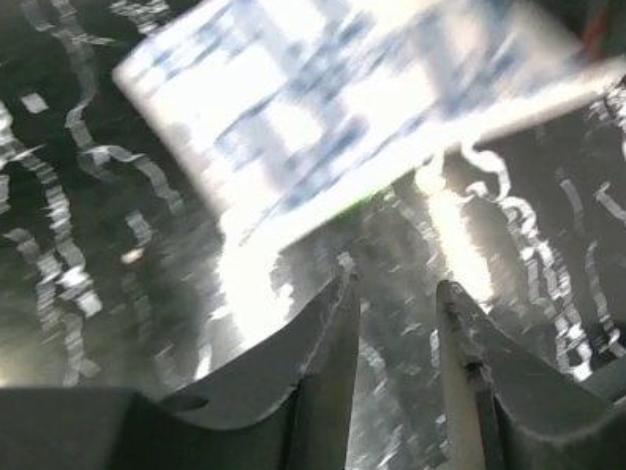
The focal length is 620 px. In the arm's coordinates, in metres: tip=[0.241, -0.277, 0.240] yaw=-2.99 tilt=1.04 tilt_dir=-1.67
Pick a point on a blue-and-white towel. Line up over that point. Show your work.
Blue-and-white towel: at (373, 54)
Going straight down, the gripper lands at: (243, 290)
Error right in the image: about 0.048 m
Error up in the image: about 0.125 m
Image right, in the arm's axes = (cos(yaw), sin(yaw)) = (cos(-2.99), sin(-2.99)) = (-0.989, -0.151)
Image up, in the arm's axes = (-sin(yaw), cos(yaw)) = (0.151, -0.989)
Move = error right * image right + error up * image up = 0.048 * (-0.989, -0.151) + 0.125 * (0.151, -0.989) = (-0.029, -0.131) m
Target = tip + move = (0.241, -0.277) + (-0.029, -0.131) = (0.212, -0.408) m
Distance to move = sqrt((-0.029)^2 + (-0.131)^2) = 0.134 m
Lined up to begin with (within 0.02 m)? 0.134 >= 0.02, so no
